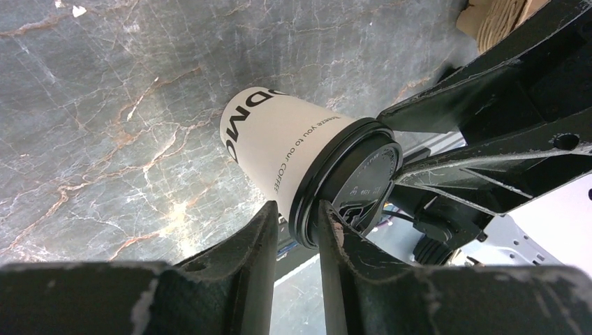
Give me the depth of pixel [214, 181].
a: 16.5 in
b: 6.3 in
c: 26.9 in
d: 10.2 in
=> d
Which one is deeper in the image, pixel [563, 127] or pixel [197, 90]?
a: pixel [197, 90]
b: pixel [563, 127]
=> a
From this vantage point, how far off is pixel [148, 101]?
a: 14.6 in
b: 7.5 in
=> b
Is it the case that pixel [214, 77] is closer to the camera than pixel [424, 259]?
a: Yes
b: No
=> a
